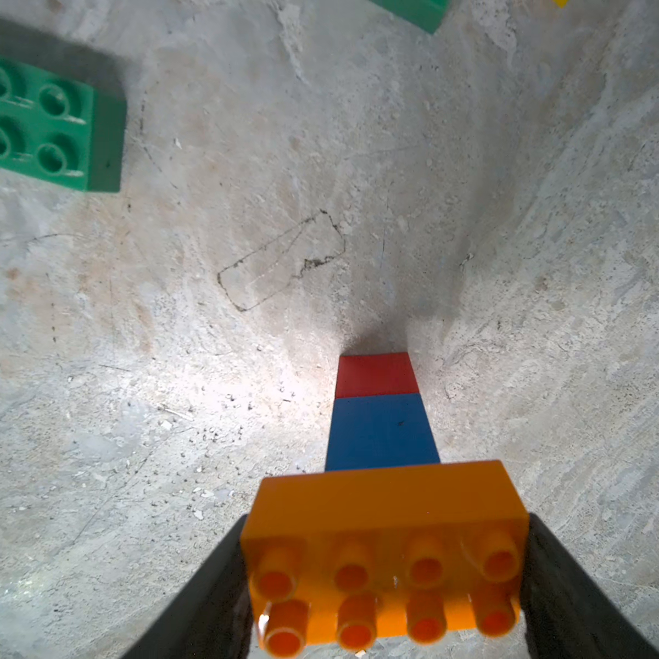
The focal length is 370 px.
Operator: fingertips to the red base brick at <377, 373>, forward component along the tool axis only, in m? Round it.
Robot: 0.07
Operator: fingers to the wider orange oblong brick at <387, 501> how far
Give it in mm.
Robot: 16
